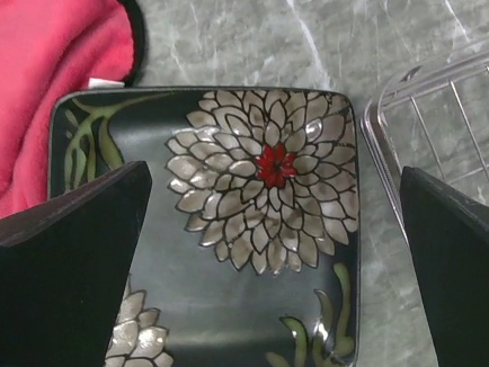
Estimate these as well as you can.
1. in the frame, does the square floral plate near (241, 293) sit left or right of the dish rack near (436, 119)?
left
2. On screen, must the square floral plate near (241, 293) move down or up to reach the red-pink cloth near (36, 35)?
up
3. Is the red-pink cloth near (36, 35) on the left-hand side of the gripper?
yes
4. vertically in the picture, does the dish rack near (436, 119) go down or up to reach the red-pink cloth near (36, 35)?
up
